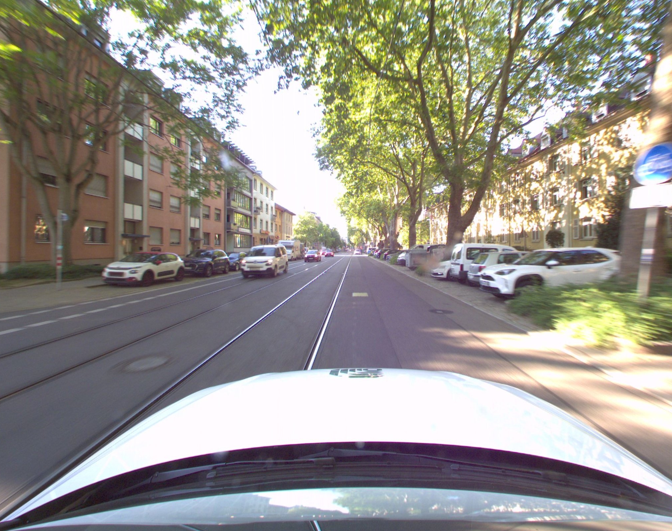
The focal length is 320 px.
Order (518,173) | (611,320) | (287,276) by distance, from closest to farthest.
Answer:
(611,320) → (287,276) → (518,173)

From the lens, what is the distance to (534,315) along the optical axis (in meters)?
6.56

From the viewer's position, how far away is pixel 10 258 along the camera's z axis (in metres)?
15.5

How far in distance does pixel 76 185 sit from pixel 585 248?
21296mm

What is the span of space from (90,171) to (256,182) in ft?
121

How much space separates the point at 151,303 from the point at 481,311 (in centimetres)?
910

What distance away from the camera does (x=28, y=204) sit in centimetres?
1614

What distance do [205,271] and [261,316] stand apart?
12949mm

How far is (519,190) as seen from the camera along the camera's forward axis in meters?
32.8

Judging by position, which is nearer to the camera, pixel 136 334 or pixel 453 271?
pixel 136 334

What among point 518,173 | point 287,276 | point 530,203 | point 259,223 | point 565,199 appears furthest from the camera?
point 259,223

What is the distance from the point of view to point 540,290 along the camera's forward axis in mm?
7150

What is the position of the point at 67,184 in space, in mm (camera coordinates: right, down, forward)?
(-12122, -3668, 15031)

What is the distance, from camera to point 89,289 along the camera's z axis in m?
13.2

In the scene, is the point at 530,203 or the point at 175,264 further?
the point at 530,203

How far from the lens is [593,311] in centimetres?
514

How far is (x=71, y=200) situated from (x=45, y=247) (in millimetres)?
3656

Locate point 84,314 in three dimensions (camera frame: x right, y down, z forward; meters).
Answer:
(-6.01, 1.14, 8.11)

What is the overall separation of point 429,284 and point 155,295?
1076cm

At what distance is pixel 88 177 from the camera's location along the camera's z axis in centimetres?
1975

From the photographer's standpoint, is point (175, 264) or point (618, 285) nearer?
point (618, 285)

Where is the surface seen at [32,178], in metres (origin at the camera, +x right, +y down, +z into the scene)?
(-12.97, -3.73, 14.32)

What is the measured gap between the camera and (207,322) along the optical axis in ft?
22.7
